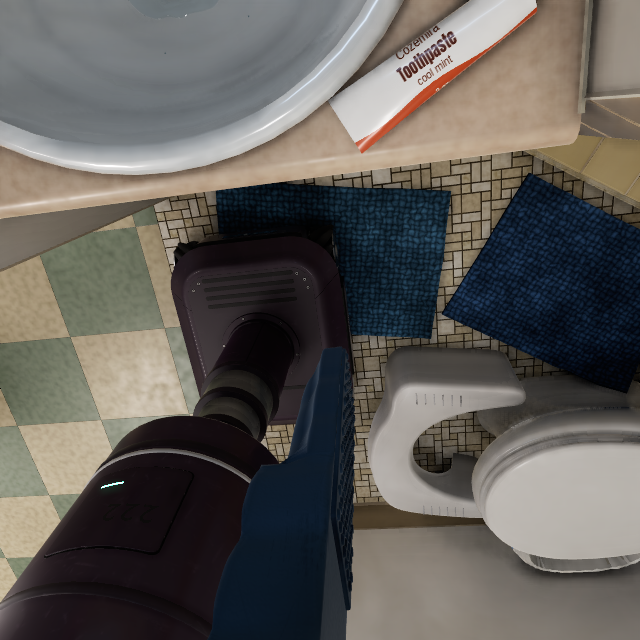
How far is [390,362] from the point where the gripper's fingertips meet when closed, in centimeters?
117.2

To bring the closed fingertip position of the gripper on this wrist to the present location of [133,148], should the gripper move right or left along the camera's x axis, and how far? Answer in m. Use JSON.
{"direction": "left", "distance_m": 0.179}

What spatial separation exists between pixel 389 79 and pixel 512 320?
1053mm

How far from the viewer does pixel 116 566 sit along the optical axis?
1.474 ft

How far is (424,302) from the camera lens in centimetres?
130.5

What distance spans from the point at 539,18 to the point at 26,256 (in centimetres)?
64.3

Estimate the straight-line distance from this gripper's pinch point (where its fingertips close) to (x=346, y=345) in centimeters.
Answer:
101.6

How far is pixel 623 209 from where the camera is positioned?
117.5 centimetres

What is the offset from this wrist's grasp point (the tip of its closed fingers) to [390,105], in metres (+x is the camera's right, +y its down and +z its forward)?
(0.045, -0.205, 0.193)

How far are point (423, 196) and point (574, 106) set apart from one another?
81.4cm

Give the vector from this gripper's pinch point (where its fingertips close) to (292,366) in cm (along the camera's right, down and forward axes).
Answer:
(-8.3, 9.0, 99.2)

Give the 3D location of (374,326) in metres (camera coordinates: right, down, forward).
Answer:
(0.155, 0.018, 1.345)

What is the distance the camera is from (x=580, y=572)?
1.299 m

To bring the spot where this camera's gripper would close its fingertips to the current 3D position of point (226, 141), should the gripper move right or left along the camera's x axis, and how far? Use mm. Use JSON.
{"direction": "left", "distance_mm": 94}

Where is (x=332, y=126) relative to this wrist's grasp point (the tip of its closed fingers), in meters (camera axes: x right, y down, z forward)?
(-0.003, -0.195, 0.211)

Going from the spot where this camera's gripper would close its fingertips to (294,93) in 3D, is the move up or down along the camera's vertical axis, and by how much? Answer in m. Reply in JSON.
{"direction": "up", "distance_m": 0.214}

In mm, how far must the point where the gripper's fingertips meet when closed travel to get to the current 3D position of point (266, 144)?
294

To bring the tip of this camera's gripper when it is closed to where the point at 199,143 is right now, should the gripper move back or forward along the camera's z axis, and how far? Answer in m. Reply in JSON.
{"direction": "forward", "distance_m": 0.211}

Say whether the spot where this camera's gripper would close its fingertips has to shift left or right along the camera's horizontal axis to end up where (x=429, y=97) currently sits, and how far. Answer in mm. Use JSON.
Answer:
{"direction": "right", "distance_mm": 77}

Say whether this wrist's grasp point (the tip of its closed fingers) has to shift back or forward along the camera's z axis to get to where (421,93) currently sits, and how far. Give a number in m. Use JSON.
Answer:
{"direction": "forward", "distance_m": 0.186}
